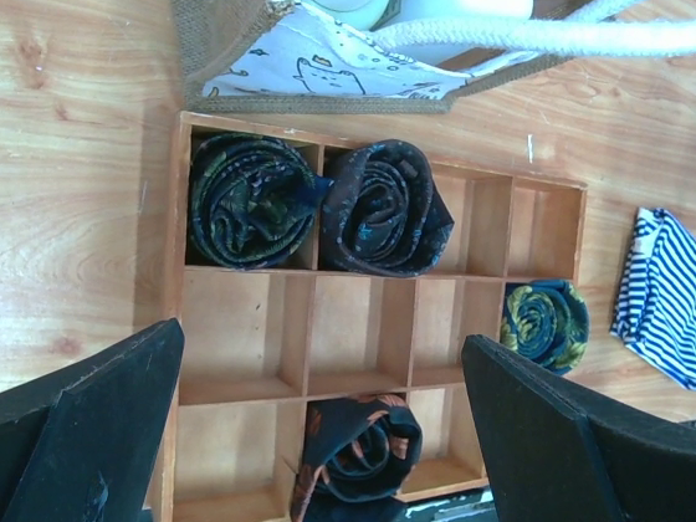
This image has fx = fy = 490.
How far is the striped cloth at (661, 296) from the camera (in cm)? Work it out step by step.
Physical size ≈ 18.0 cm
Opposite edges: (661, 209), (661, 370)
Apparent size = 370 − 209 = 161 px
Distance from the camera = focal length × physical size / apparent size = 490 × 18.0 / 161 = 54.8 cm
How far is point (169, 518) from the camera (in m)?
0.29
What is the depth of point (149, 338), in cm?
12.8
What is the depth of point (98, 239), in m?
0.30
